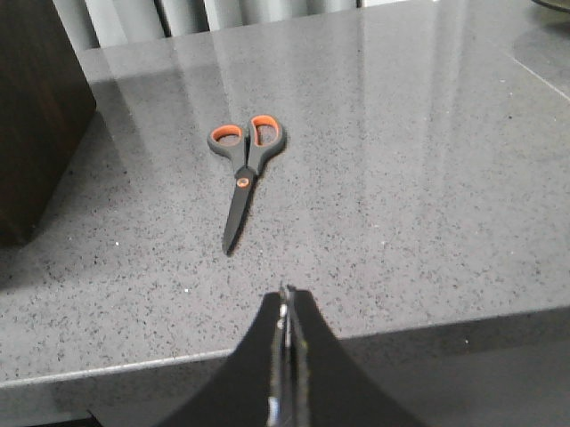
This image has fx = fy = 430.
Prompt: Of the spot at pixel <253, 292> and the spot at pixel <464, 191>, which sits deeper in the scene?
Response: The spot at pixel <464, 191>.

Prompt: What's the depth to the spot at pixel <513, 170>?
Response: 14.4 in.

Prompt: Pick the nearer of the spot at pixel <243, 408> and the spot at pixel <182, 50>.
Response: The spot at pixel <243, 408>.

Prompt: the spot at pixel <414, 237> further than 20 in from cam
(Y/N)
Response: N.

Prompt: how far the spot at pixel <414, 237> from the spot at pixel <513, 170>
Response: 4.7 in.

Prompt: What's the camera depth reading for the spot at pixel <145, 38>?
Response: 30.6 in.

